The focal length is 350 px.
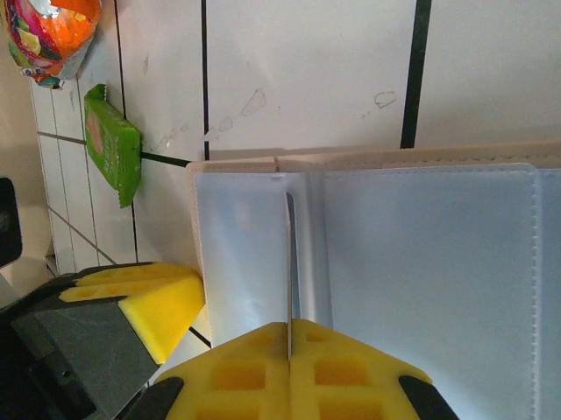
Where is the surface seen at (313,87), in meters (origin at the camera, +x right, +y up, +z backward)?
(0.011, 0.041, -0.113)

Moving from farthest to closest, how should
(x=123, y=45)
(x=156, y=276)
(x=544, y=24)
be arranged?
(x=123, y=45)
(x=156, y=276)
(x=544, y=24)

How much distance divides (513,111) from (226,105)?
0.350ft

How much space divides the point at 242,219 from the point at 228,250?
1.8 cm

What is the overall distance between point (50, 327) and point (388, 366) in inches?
5.39

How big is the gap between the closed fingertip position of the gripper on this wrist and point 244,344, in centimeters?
2.0

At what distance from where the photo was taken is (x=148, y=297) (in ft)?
0.491

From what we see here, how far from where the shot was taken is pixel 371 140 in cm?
10.1

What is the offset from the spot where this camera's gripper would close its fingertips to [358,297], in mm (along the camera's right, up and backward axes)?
(21, 9, -11)

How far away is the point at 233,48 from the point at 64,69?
0.178 meters

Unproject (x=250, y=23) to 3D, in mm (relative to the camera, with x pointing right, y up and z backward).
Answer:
(-11, 72, -129)

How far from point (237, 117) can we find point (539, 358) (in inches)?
4.88

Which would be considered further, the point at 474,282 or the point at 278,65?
the point at 278,65

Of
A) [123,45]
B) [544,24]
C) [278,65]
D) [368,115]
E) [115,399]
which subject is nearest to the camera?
[544,24]

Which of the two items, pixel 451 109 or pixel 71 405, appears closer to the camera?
pixel 451 109

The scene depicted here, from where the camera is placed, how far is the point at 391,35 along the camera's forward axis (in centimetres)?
9.1

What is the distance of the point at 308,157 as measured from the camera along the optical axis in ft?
0.391

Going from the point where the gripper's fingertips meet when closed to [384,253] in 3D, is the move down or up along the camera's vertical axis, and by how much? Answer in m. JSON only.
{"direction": "up", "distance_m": 0.023}

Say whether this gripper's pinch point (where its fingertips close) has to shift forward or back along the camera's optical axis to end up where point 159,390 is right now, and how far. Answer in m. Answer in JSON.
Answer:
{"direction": "back", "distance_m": 0.033}

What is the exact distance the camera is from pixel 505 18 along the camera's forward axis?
7.3 centimetres

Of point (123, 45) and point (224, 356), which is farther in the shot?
point (123, 45)

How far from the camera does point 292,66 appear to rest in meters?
0.118

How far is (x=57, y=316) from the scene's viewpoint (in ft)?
0.456

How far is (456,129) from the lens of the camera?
0.084 meters

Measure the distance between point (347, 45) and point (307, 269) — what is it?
0.070 meters

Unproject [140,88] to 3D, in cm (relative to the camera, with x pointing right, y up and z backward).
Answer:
(-8.3, 7.5, -20.5)

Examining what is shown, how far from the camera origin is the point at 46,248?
55.5 centimetres
